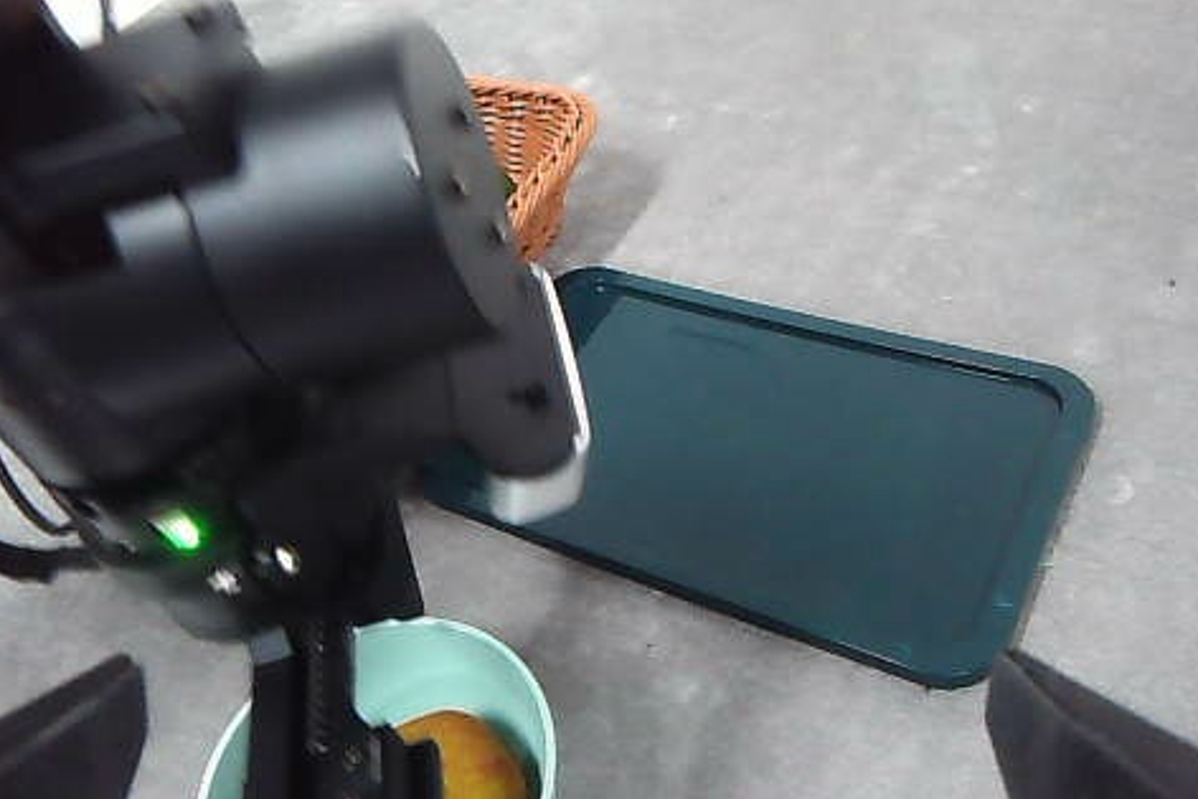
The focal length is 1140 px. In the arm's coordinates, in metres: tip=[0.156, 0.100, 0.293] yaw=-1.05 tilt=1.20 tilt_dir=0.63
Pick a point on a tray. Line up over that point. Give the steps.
Tray: at (800, 457)
Spot straight below the gripper: below the image
Gap right in the image ≈ 0.038 m
Gap up in the image ≈ 0.273 m
Image right, in the arm's axes = (cos(yaw), sin(yaw)) = (cos(-1.05), sin(-1.05)) = (0.498, -0.867)
Image up, in the arm's axes = (-sin(yaw), cos(yaw)) = (0.867, 0.498)
Move = gap right × image right + gap up × image up = 0.038 × (0.498, -0.867) + 0.273 × (0.867, 0.498) = (0.256, 0.103) m
Target = tip + move = (0.156, 0.100) + (0.256, 0.103) = (0.412, 0.203) m
Length of the move = √(0.256² + 0.103²) = 0.276 m
Already lined up (within 0.02 m)? 0.276 ≥ 0.02, so no
